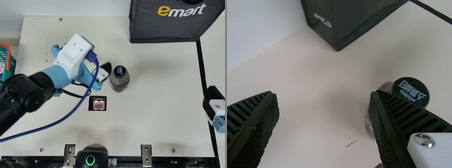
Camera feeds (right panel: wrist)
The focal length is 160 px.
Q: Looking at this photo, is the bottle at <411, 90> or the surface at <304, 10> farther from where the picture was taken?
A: I think the surface at <304, 10>.
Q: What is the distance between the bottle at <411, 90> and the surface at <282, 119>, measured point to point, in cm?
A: Roughly 25.7 centimetres.
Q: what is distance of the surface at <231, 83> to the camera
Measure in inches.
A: About 14.2 inches from the camera.
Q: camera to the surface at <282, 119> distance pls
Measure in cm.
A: The camera is 32.2 centimetres from the surface at <282, 119>.
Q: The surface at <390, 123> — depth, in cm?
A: It's about 8.7 centimetres away.
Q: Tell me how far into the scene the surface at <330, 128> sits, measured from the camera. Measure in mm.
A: Around 312 millimetres.
